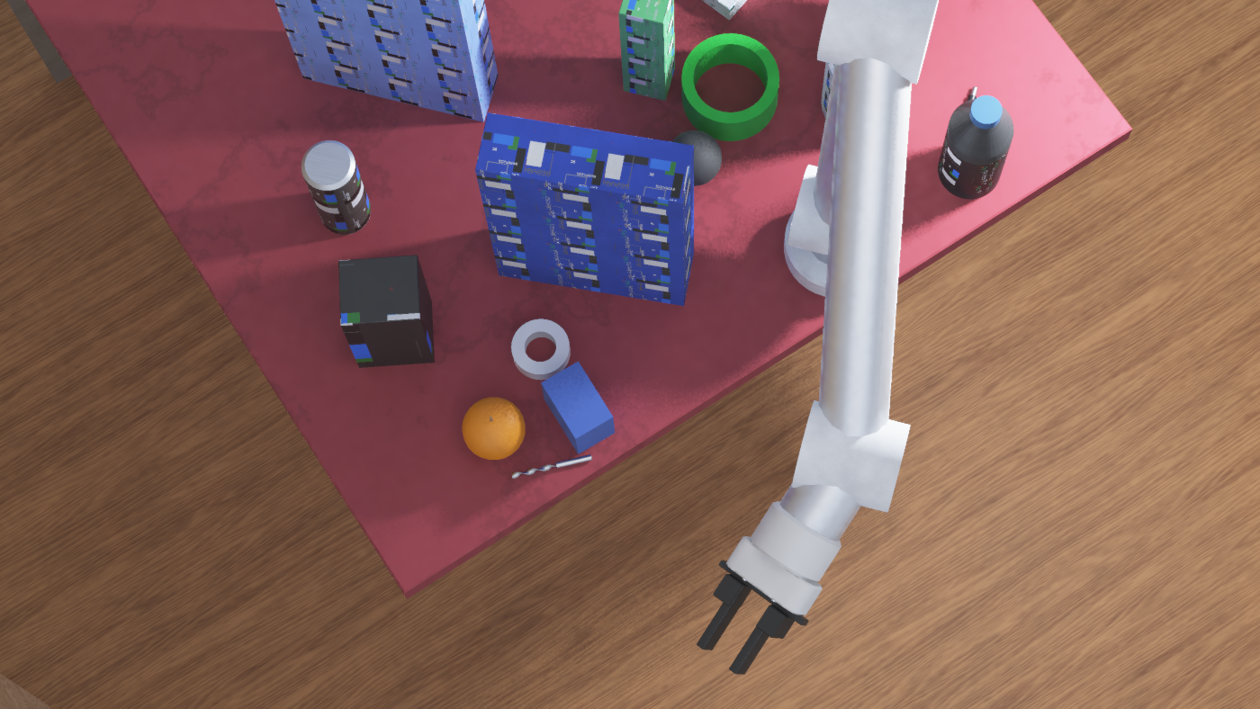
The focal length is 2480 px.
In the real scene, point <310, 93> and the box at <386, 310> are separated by 0.34 meters, point to point.
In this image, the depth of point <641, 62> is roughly 2.50 meters.
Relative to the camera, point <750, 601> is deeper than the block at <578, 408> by 0.95 meters.
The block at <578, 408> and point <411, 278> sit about 0.21 meters from each other.
